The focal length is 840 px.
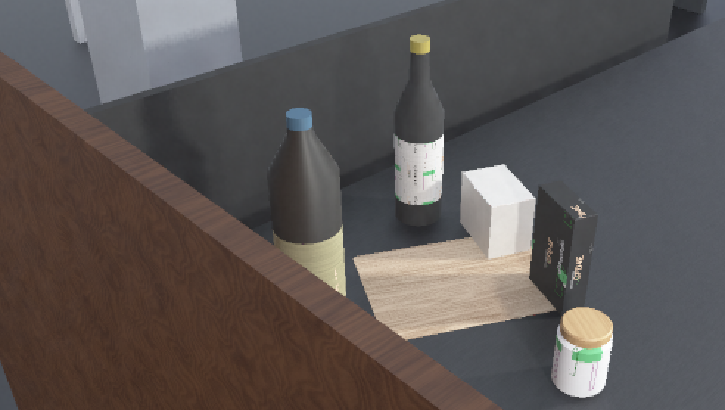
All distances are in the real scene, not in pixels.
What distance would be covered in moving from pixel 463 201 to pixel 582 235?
27.9cm

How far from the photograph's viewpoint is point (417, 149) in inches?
50.10

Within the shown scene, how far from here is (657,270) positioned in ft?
4.022

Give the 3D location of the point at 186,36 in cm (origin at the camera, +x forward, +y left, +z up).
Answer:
(240.6, 48.1, 46.6)

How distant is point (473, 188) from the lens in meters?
1.266

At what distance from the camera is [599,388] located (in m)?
1.006

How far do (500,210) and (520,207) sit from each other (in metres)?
0.034

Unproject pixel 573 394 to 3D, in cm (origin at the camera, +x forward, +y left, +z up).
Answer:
(100.6, -26.0, -23.4)

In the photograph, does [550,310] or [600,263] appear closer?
[550,310]

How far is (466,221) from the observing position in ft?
4.341

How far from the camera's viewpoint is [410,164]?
129.0cm

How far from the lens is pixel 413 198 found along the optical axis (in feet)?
4.332

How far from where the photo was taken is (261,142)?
1.508 metres

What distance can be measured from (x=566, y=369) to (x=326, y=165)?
1.250 ft

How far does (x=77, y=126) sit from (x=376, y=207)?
83.0 cm
